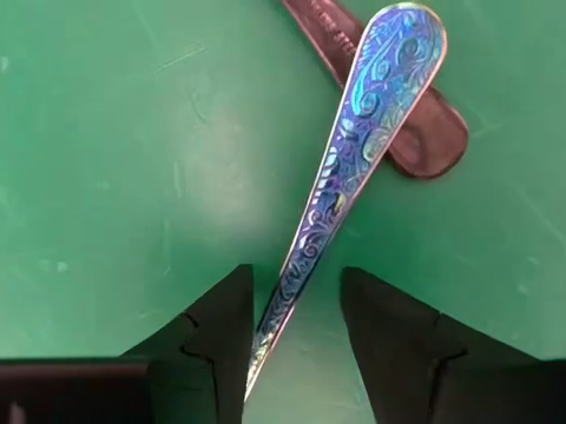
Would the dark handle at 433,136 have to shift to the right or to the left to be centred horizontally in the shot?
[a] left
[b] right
a
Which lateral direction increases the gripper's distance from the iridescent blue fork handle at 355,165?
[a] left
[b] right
a
